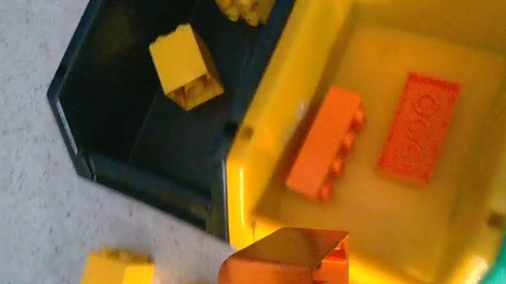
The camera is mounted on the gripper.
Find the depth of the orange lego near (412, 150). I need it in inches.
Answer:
It's about 9.3 inches away.
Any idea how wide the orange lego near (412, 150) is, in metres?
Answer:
About 0.030 metres.
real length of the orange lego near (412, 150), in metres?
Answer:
Looks like 0.062 metres.
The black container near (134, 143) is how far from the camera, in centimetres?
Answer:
I'd say 29.6 centimetres.
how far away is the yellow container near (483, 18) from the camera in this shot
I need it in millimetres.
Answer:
It's about 215 millimetres away.
